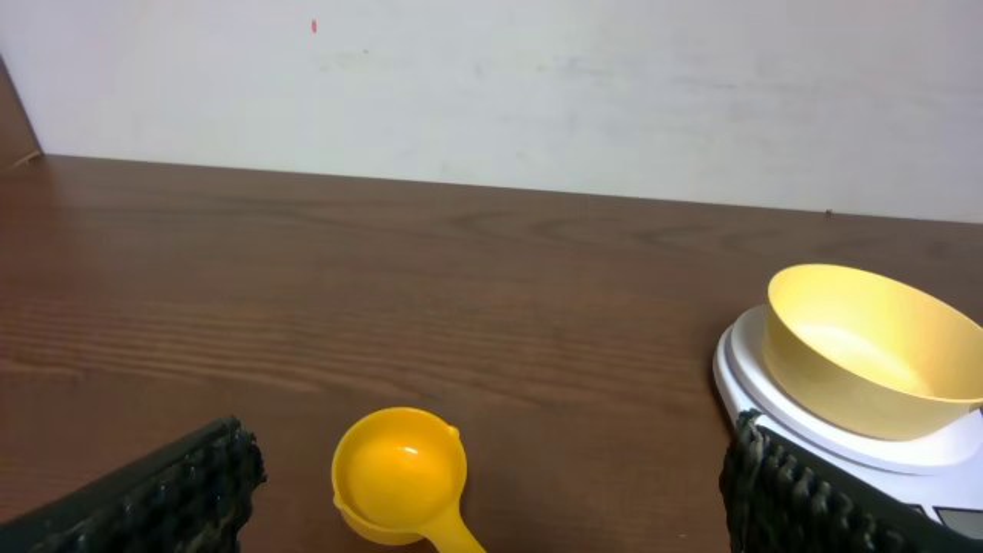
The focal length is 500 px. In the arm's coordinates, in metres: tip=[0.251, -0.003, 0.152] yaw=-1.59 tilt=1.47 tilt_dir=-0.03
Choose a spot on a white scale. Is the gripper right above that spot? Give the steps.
White scale: pixel (926, 469)
Spot straight below the gripper: below the picture
Gap right in the picture ~ 0.243 m
Gap up in the picture ~ 0.108 m
Picture right, in the arm's axes = (cos(yaw), sin(yaw)) = (cos(-1.59), sin(-1.59)) = (-0.019, -1.000)
Picture up, in the arm's axes = (-sin(yaw), cos(yaw)) = (1.000, -0.019)
Move = gap right * picture right + gap up * picture up = 0.243 * (-0.019, -1.000) + 0.108 * (1.000, -0.019) = (0.103, -0.245) m
Goal = tip + move = (0.251, -0.003) + (0.103, -0.245) = (0.354, -0.248) m
Length of the move = sqrt(0.103**2 + (-0.245)**2) = 0.266 m
Lined up (within 0.02 m)? 0.266 >= 0.02, so no
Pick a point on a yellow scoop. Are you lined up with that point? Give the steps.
Yellow scoop: pixel (401, 463)
Spot straight below the gripper: below the picture
Gap right in the picture ~ -0.039 m
Gap up in the picture ~ 0.110 m
Picture right, in the arm's axes = (cos(yaw), sin(yaw)) = (cos(-1.59), sin(-1.59)) = (-0.019, -1.000)
Picture up, in the arm's axes = (-sin(yaw), cos(yaw)) = (1.000, -0.019)
Move = gap right * picture right + gap up * picture up = -0.039 * (-0.019, -1.000) + 0.110 * (1.000, -0.019) = (0.111, 0.037) m
Goal = tip + move = (0.251, -0.003) + (0.111, 0.037) = (0.362, 0.034) m
Length of the move = sqrt(0.111**2 + 0.037**2) = 0.117 m
Lined up (within 0.02 m)? 0.117 >= 0.02, so no
